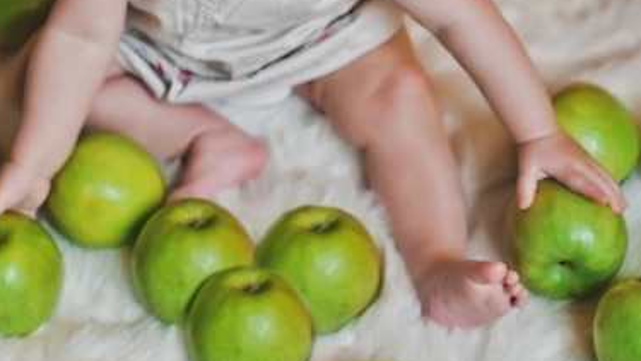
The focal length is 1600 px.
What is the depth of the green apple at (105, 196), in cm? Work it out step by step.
Edges: (138, 144), (73, 243)
Physical size ~ 9.8 cm
Size in the image = sqrt((138 - 73)**2 + (243 - 144)**2) = 118 px
Depth = focal length * physical size / size in the image = 1600 * 9.8 / 118 = 132.9 cm
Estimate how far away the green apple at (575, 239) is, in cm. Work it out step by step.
Edges: (507, 237), (628, 237)
Physical size ~ 9.8 cm
Size in the image = 628 - 507 = 121 px
Depth = focal length * physical size / size in the image = 1600 * 9.8 / 121 = 129.6 cm
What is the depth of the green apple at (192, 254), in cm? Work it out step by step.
Edges: (138, 298), (235, 217)
Physical size ~ 10.0 cm
Size in the image = sqrt((235 - 138)**2 + (298 - 217)**2) = 126 px
Depth = focal length * physical size / size in the image = 1600 * 10.0 / 126 = 127.0 cm
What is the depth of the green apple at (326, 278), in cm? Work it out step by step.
Edges: (281, 216), (363, 312)
Physical size ~ 10.1 cm
Size in the image = sqrt((363 - 281)**2 + (312 - 216)**2) = 126 px
Depth = focal length * physical size / size in the image = 1600 * 10.1 / 126 = 128.3 cm
